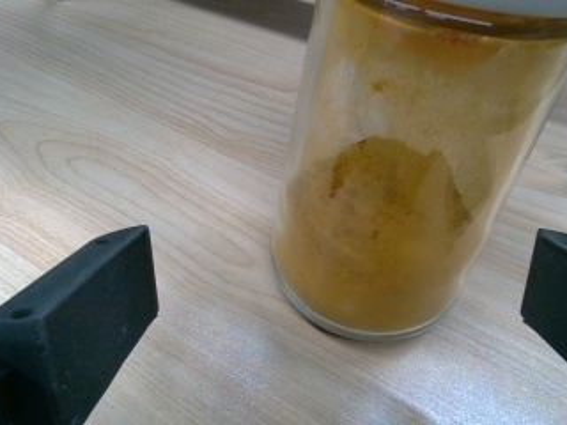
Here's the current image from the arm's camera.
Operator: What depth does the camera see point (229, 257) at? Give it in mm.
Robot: Approx. 106 mm.
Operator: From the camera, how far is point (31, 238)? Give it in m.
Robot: Approx. 0.105 m.
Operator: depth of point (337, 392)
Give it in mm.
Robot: Approx. 83 mm.
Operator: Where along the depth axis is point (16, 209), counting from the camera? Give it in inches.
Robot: Approx. 4.4 in.
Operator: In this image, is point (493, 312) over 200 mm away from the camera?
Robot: No.
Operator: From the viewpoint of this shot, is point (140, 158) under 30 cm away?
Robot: Yes.
